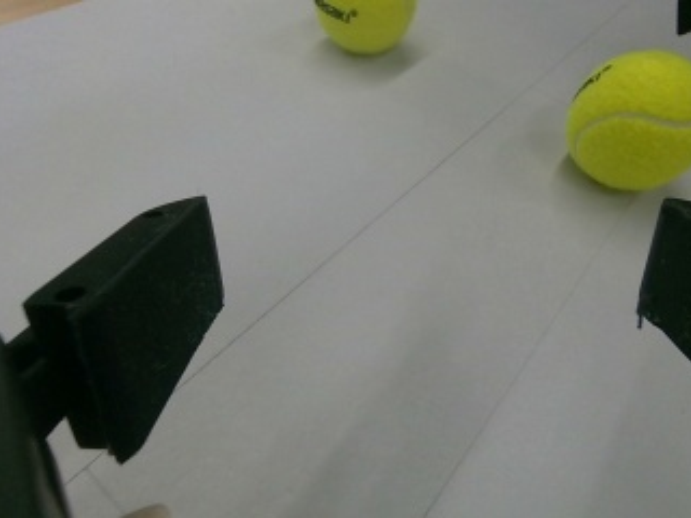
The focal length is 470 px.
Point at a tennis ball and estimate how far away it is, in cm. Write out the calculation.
Pixel: (642, 115)
Edge pixels: (641, 52), (641, 188)
Span in the image = 188 - 52 = 136 px
Physical span ≈ 6.2 cm
Depth = focal length * physical span / span in the image = 470 * 6.2 / 136 = 21.4 cm
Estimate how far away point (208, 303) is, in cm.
9.0
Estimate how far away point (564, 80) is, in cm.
32.2
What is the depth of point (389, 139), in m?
0.262
